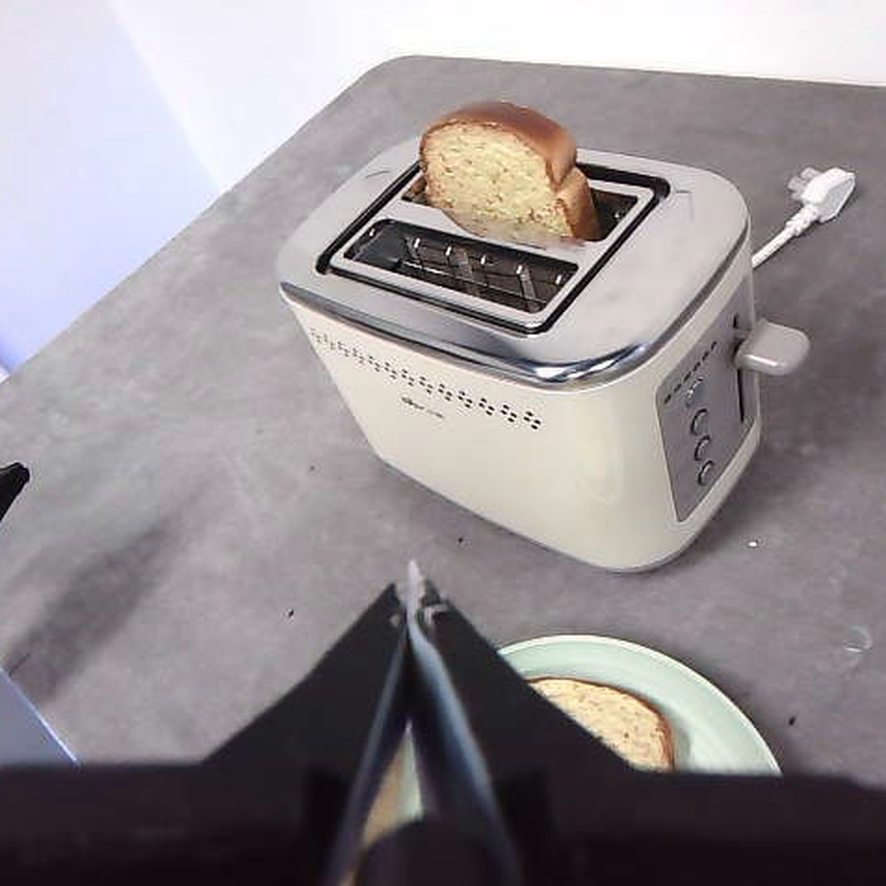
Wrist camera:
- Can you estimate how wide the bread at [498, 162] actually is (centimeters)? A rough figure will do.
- 7 centimeters
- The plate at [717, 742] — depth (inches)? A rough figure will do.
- 16 inches
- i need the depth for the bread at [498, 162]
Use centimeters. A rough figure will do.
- 43 centimeters
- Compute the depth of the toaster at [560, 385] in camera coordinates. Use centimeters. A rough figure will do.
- 36 centimeters
